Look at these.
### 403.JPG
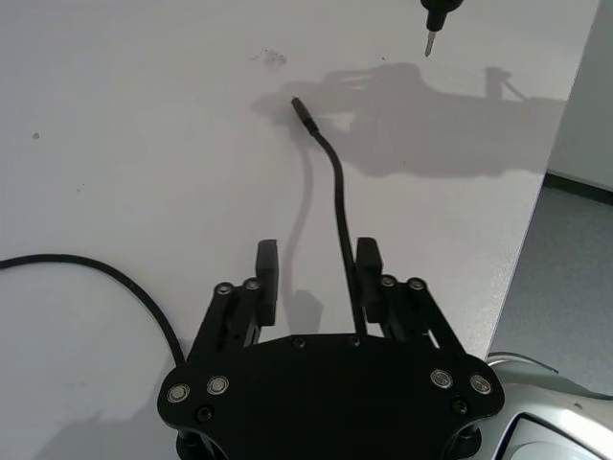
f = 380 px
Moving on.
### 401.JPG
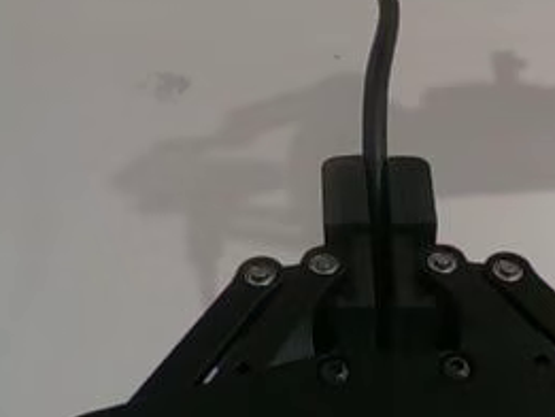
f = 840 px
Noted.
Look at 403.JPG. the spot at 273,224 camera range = 23.3 cm
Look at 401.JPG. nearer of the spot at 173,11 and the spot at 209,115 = the spot at 209,115
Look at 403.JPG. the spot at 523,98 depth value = 29.7 cm
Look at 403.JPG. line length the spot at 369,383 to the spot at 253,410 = 3.1 cm
